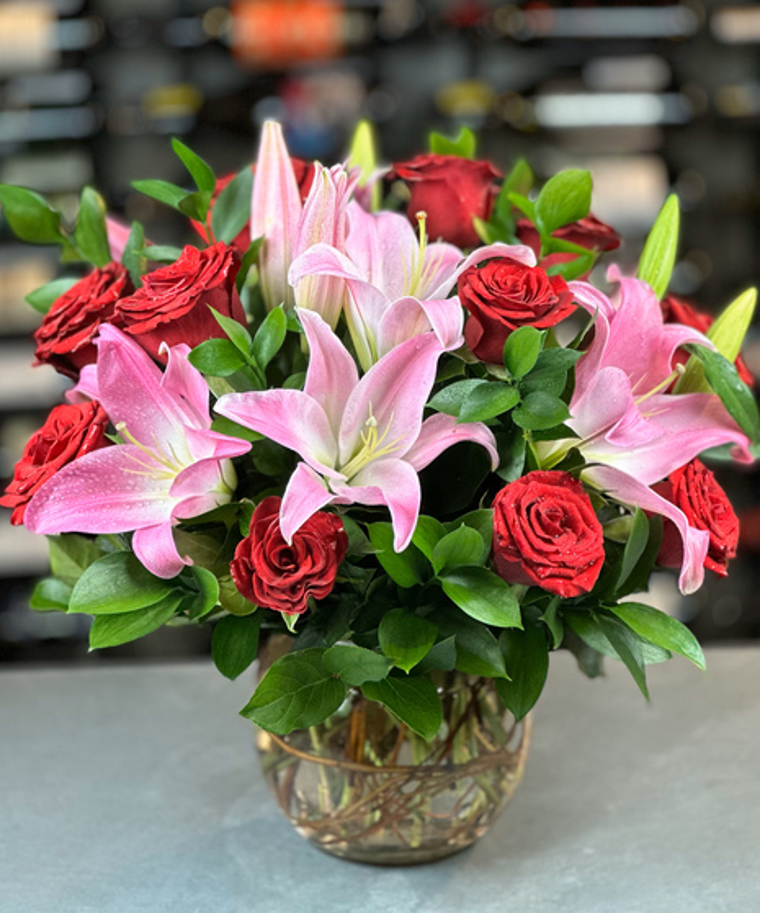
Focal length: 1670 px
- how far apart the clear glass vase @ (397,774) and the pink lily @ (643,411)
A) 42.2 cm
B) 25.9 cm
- B) 25.9 cm
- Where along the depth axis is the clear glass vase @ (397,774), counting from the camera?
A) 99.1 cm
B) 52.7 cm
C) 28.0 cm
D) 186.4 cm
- A) 99.1 cm
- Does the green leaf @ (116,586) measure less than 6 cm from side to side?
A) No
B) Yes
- B) Yes
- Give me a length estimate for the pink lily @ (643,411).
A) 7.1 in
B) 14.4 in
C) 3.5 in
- A) 7.1 in
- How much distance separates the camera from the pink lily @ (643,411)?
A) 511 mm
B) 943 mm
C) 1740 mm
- B) 943 mm
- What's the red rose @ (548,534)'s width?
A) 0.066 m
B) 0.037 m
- A) 0.066 m
